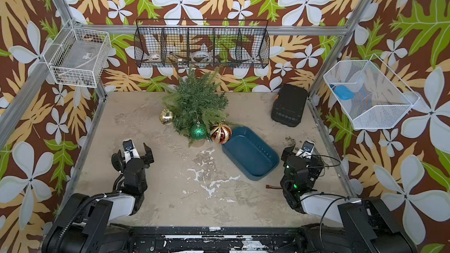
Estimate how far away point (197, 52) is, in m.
1.005
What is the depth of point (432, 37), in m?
0.619
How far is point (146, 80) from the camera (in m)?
1.203
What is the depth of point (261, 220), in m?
0.823
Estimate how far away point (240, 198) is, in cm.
87.5
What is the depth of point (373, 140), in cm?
83.0
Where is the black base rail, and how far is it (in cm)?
(148, 243), 76.3 cm
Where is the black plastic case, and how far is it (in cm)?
(289, 103), 115.0 cm
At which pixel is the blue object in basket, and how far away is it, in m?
(343, 92), 0.877 m
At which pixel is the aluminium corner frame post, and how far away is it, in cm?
(32, 79), 70.7 cm
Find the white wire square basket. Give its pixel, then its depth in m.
(79, 56), 0.875 m
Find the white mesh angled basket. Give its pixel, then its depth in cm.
(380, 99), 79.5 cm
